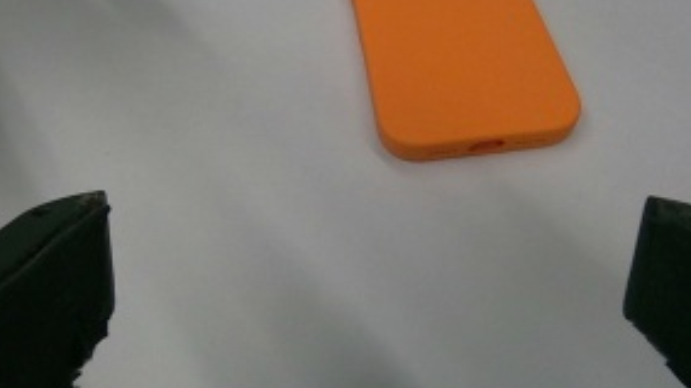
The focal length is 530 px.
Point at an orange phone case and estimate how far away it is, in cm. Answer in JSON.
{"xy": [472, 86], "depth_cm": 20.0}
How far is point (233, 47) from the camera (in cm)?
24.2
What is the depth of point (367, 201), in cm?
19.0
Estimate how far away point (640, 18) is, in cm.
22.6
